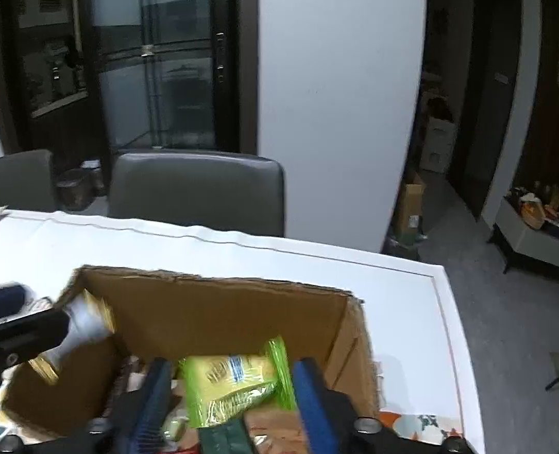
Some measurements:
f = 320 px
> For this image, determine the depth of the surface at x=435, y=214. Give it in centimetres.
about 234.6 cm
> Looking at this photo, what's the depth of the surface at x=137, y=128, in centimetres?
about 140.9 cm
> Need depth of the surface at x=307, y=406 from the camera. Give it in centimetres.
about 9.7 cm
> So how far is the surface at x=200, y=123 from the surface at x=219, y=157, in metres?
about 0.862 m
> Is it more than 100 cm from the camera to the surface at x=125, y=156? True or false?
false
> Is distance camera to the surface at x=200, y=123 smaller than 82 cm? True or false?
false
